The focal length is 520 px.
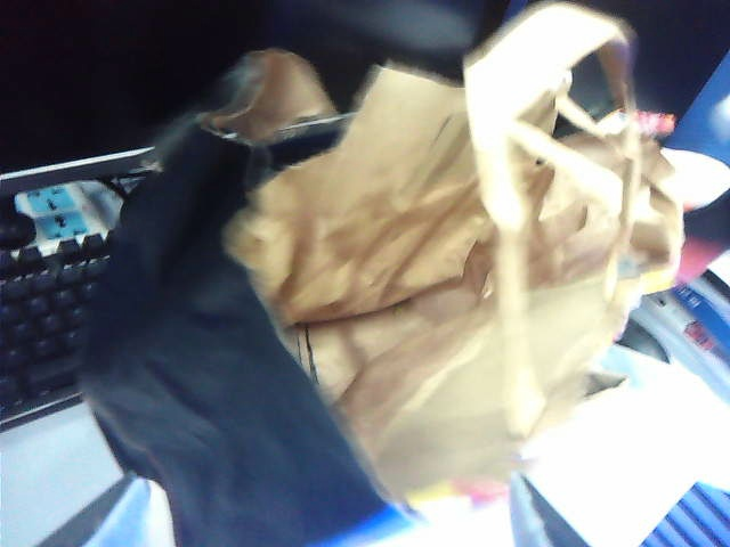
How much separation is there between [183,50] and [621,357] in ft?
1.669

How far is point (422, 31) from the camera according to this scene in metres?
0.540

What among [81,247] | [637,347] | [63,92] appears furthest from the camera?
[637,347]

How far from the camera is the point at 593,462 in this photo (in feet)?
1.563

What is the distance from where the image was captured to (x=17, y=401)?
1.167 ft

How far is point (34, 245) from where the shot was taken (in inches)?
17.03

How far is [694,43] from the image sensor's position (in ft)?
2.251

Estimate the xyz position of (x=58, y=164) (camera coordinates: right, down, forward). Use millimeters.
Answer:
(-219, -76, 360)

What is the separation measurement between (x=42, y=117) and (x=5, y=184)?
5.1 cm

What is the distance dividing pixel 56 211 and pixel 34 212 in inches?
0.68

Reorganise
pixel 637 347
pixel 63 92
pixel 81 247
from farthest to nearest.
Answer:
pixel 637 347 > pixel 81 247 > pixel 63 92

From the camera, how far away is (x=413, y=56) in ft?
1.823

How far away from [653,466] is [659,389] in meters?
0.094

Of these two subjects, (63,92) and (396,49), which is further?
(396,49)

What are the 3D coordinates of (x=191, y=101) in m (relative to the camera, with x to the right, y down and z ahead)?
(-0.142, -0.134, 0.402)

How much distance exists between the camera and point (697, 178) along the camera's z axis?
2.454 ft

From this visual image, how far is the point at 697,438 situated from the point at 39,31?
25.30 inches

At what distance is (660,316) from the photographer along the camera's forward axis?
0.662m

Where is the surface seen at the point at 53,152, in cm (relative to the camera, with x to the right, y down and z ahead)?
(-21.8, -8.3, 35.2)

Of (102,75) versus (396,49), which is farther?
(396,49)

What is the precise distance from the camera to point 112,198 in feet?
1.776

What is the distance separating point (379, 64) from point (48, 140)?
0.313 meters

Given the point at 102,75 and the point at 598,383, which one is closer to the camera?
the point at 102,75
